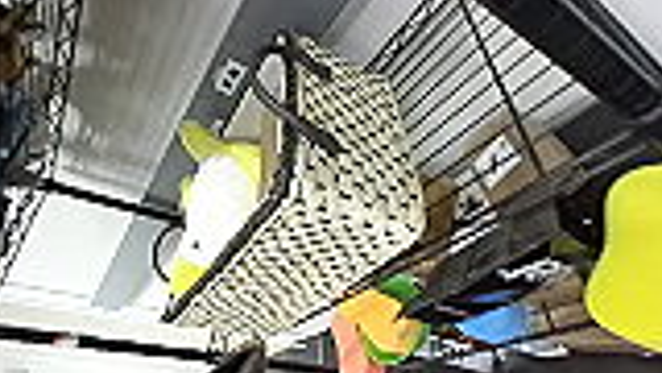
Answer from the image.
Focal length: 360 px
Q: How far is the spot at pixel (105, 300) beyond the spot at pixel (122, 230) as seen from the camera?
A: 371mm
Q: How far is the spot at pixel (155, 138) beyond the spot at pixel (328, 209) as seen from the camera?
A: 439mm
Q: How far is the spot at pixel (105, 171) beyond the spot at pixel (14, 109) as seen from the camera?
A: 351mm
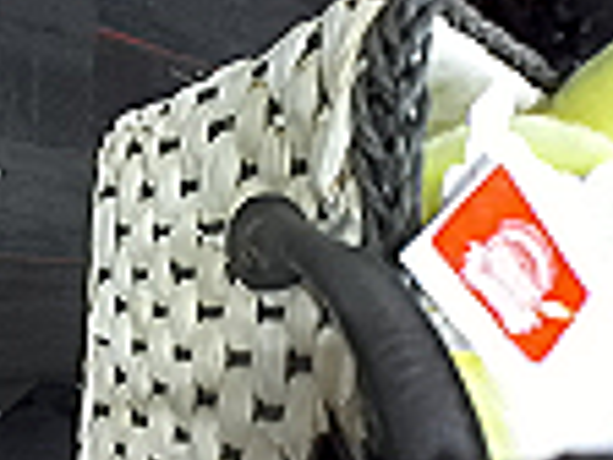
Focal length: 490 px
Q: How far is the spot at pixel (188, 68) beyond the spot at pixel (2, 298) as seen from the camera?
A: 310mm
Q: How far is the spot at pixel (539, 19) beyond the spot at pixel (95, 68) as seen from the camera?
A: 962mm
